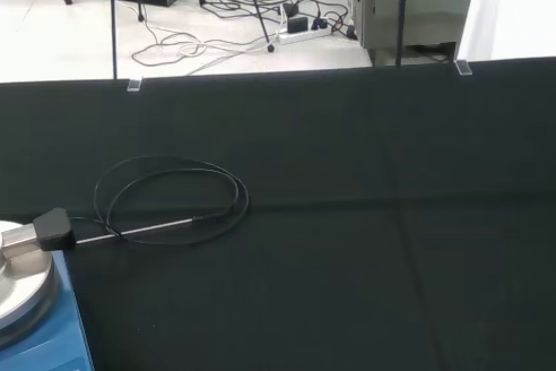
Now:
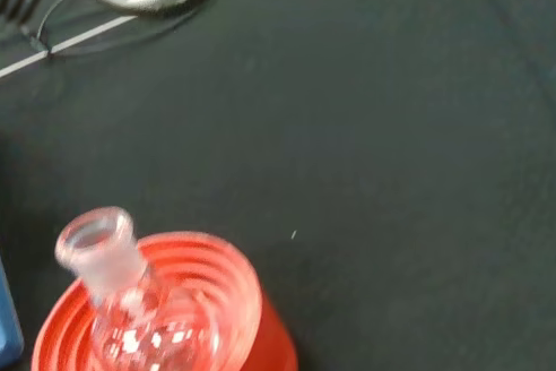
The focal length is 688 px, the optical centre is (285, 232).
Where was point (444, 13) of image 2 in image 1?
[387, 285]
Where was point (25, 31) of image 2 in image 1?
[95, 210]
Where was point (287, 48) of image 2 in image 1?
[288, 281]
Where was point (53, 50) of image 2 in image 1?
[119, 234]
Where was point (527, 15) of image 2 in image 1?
[434, 302]
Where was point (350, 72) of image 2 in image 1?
[328, 312]
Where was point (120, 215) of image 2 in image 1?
out of view
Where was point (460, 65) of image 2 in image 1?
[393, 326]
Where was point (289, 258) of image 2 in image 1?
out of view
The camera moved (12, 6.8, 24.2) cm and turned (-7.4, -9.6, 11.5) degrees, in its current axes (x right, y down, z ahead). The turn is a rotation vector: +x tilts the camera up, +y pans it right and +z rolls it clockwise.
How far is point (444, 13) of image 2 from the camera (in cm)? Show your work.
In image 1: (387, 285)
Lens distortion: small
Corrected for the turn = (387, 285) rotated by (7.4, 9.6, -11.5) degrees = (508, 163)
Disparity in y = 163 - 13 = 150 px
Pixels from centre = 163 - 232 = -69 px
Depth = (focal length · move down - pixels from centre · move ahead) / disparity = (688 · 6.8 - (-69) · 24.2) / 150 = (4678.4 - (-1669.8)) / 150 = 6348.2 / 150 = 42.3 cm
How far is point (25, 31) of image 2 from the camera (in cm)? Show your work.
In image 1: (95, 210)
Lens distortion: small
Corrected for the turn = (95, 210) rotated by (7.4, 9.6, -11.5) degrees = (204, 149)
Disparity in x = 204 - 25 = 179 px
Pixels from centre = 204 - 285 = -81 px
Depth = (focal length · move right - pixels from centre · move ahead) / disparity = (688 · 12 - (-81) · 24.2) / 179 = (8256 - (-1960.2)) / 179 = 10216.2 / 179 = 57.1 cm
